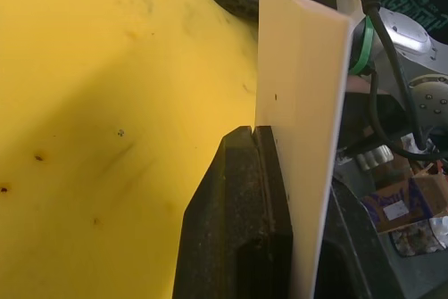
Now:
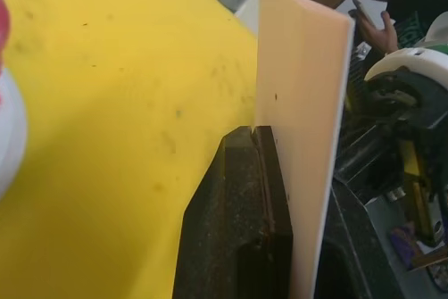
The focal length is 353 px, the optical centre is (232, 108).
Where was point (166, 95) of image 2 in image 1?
out of view
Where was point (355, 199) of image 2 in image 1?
on the gripper
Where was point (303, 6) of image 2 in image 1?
on the gripper
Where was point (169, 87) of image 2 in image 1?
out of view
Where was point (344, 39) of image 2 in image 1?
on the gripper
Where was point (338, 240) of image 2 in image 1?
on the gripper
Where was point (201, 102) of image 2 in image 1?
out of view
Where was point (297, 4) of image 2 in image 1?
on the gripper
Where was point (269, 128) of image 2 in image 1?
on the gripper
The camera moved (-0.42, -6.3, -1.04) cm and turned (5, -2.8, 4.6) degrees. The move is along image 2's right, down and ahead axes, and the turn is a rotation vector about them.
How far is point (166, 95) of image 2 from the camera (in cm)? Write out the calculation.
In image 1: out of view, so can't triangulate
Depth by eye ≈ 24.7 cm
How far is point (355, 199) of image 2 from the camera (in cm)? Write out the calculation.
In image 1: it moves with the camera, so can't triangulate
Depth by eye ≈ 6.7 cm
